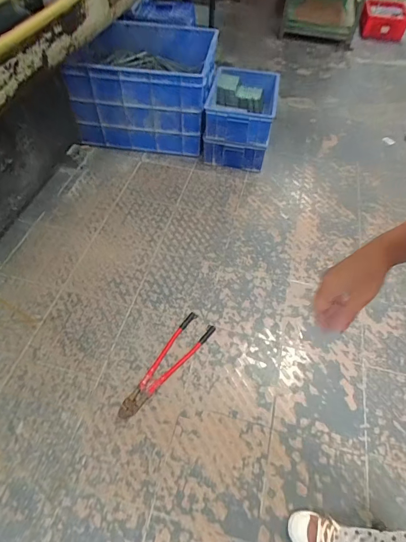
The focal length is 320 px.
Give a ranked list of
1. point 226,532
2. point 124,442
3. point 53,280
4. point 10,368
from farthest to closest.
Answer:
point 53,280
point 10,368
point 124,442
point 226,532

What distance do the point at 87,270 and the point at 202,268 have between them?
19.39 inches

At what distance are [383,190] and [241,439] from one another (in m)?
1.551

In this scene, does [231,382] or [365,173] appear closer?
[231,382]

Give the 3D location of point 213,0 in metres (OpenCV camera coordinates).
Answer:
(0.060, -1.563, 1.868)

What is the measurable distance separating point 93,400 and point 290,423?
66.1 cm

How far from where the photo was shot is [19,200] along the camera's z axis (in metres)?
1.380

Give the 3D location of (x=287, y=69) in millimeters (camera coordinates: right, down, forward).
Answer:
(638, -1523, 2443)

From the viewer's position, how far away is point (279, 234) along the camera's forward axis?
1.557 metres

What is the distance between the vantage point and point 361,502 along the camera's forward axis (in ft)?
3.112

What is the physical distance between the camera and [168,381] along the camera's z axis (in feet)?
3.690

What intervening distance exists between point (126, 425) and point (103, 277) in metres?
0.595

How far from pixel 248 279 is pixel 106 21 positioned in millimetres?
1173

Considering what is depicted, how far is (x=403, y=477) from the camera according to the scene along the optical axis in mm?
989

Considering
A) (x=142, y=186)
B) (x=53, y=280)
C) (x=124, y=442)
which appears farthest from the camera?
(x=142, y=186)

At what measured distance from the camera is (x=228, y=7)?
85.09 inches

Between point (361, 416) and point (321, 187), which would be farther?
point (321, 187)

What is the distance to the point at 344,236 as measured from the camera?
157.9cm

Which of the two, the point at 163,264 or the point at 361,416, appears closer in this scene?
the point at 361,416

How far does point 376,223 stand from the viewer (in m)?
1.629

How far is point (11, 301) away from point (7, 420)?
45.4 cm

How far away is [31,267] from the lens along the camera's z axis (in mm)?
1371

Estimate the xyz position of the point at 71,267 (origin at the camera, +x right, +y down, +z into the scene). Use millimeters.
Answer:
(-561, -14, 1374)
